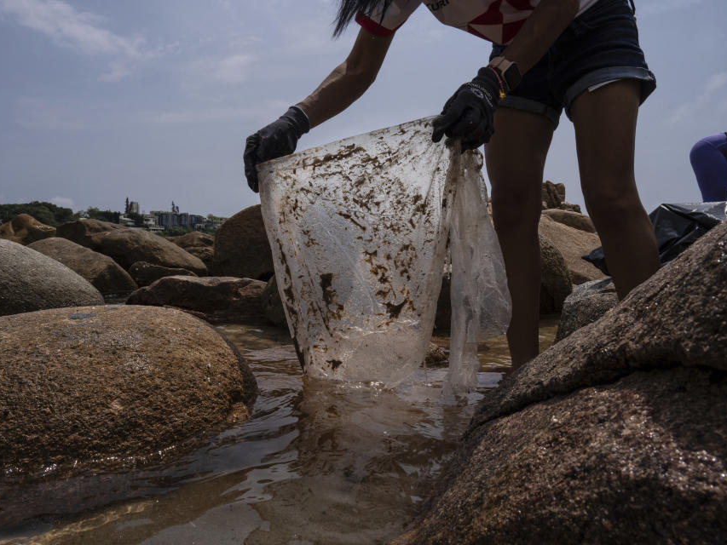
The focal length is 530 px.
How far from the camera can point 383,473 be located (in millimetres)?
1866

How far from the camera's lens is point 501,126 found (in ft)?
8.31

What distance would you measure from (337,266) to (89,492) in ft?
4.15

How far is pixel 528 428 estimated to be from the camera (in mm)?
1278

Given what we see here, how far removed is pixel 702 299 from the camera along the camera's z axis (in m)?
1.01

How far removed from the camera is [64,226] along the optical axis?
14.3m

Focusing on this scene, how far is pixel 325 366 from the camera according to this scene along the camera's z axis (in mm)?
2410

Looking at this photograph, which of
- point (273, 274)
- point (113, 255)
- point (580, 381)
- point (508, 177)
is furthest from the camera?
point (113, 255)

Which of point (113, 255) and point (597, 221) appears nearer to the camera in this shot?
point (597, 221)

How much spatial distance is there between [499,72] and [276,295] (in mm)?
4230

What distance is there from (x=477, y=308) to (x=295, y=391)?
1309 millimetres

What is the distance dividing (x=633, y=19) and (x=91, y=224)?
14478mm

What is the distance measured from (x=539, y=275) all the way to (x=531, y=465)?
1.55 metres

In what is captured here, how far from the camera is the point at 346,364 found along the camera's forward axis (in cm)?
236

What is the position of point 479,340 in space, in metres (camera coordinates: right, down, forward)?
(0.47, 0.28, 2.16)

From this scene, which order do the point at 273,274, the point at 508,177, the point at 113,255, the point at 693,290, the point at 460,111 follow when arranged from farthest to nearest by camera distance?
the point at 113,255, the point at 273,274, the point at 508,177, the point at 460,111, the point at 693,290

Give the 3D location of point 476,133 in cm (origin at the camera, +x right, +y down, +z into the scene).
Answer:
(43, -53, 202)

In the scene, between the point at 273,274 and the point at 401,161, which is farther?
the point at 273,274

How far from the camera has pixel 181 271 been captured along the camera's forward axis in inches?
446

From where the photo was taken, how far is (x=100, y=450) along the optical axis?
1985mm

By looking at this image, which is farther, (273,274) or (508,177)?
(273,274)

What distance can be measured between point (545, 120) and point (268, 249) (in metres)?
7.76

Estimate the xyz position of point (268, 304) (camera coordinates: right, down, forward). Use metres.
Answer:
(-1.11, 0.37, 6.08)
